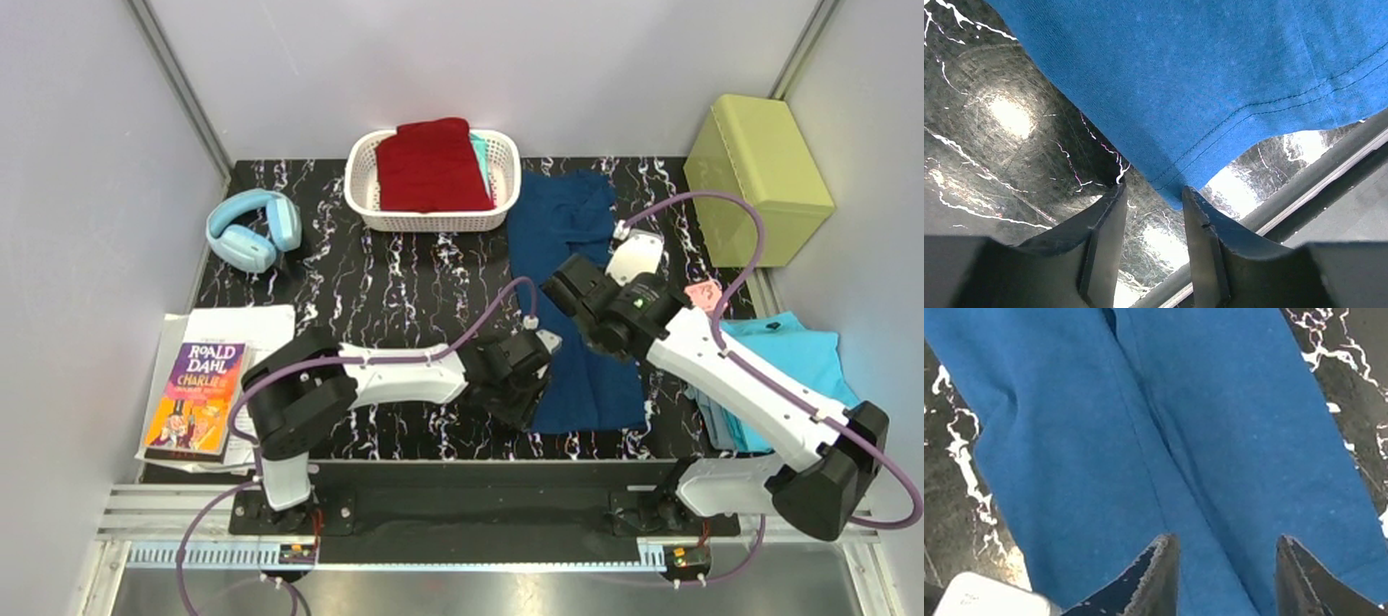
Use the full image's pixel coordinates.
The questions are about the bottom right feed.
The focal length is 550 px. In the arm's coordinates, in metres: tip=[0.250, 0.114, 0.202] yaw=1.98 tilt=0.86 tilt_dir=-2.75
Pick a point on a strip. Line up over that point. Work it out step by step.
Strip: at (1127, 388)
Where the gripper would land: (1223, 507)
Gap right in the image ≈ -0.055 m
Gap up in the image ≈ 0.071 m
Image right, in the arm's axes = (cos(yaw), sin(yaw)) = (cos(1.98), sin(1.98)) = (-0.398, 0.917)
Image up, in the arm's axes = (-sin(yaw), cos(yaw)) = (-0.917, -0.398)
Move = gap right × image right + gap up × image up = -0.055 × (-0.398, 0.917) + 0.071 × (-0.917, -0.398) = (-0.043, -0.079) m
New position = tip + move = (0.250, 0.114) + (-0.043, -0.079) = (0.207, 0.035) m
Distance to move = √((-0.043)² + (-0.079)²) = 0.090 m
Lined up to begin with (within 0.02 m)? 0.090 ≥ 0.02, so no
